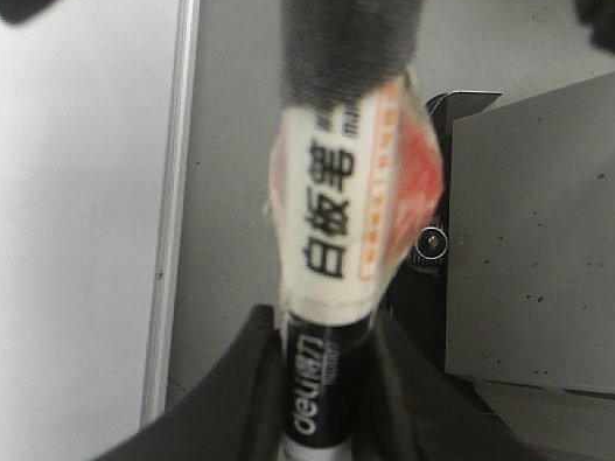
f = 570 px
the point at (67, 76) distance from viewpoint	12.6in
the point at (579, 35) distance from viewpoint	43.1in
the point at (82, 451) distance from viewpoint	13.1in
